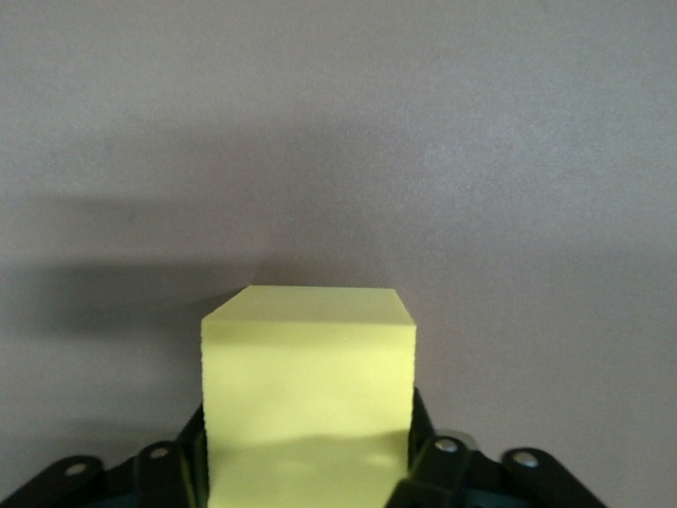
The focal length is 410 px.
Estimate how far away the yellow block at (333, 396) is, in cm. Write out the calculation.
True span ≈ 6.1 cm
Endpoints: (203, 396), (412, 396)
Span in the image = 412 − 203 = 209 px
Distance from the camera = focal length × true span / span in the image = 410 × 6.1 / 209 = 12.0 cm
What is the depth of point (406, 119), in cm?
17.3
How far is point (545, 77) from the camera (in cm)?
17.2
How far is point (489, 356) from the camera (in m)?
0.183
